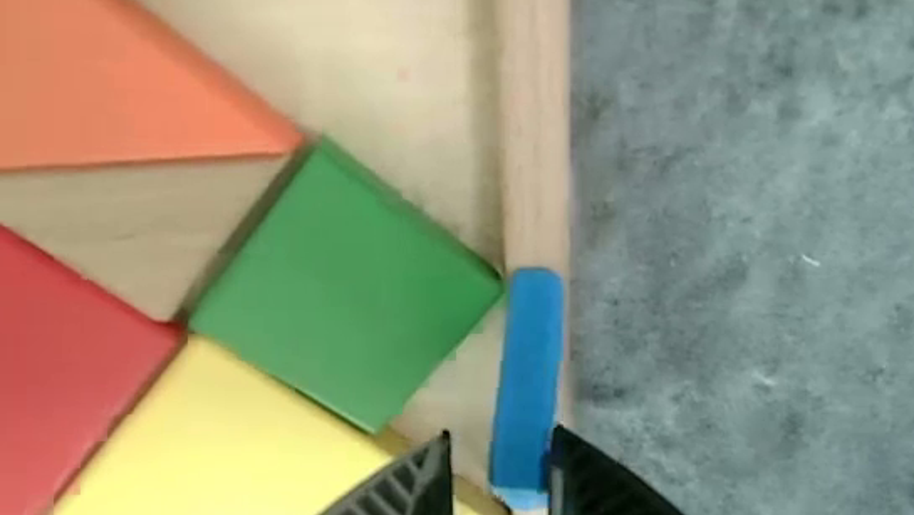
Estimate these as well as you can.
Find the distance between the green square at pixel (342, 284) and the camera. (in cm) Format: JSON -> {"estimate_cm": 11.5}
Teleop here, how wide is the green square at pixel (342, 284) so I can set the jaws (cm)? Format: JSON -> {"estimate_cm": 3.5}
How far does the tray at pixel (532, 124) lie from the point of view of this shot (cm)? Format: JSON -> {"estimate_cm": 10.6}
